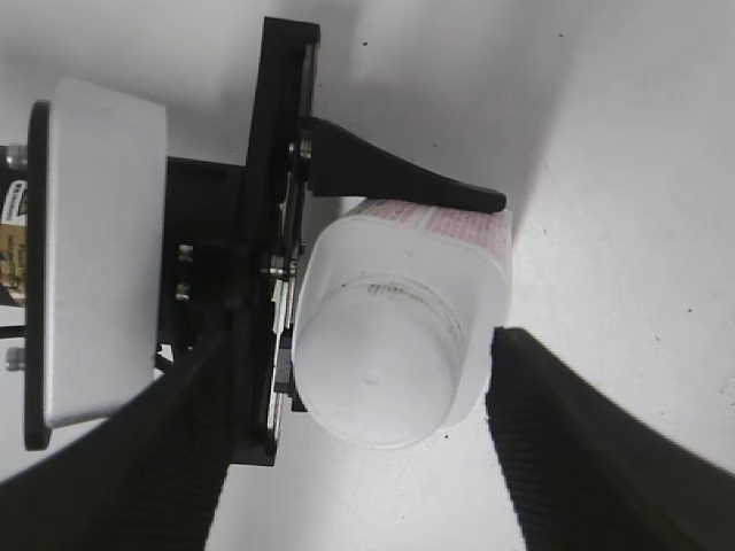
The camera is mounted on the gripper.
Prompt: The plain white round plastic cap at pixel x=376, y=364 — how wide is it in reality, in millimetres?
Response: 38 millimetres.

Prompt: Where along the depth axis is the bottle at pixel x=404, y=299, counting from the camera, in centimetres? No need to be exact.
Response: 13 centimetres.

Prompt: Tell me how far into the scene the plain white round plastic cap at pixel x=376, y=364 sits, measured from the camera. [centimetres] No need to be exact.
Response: 13 centimetres.

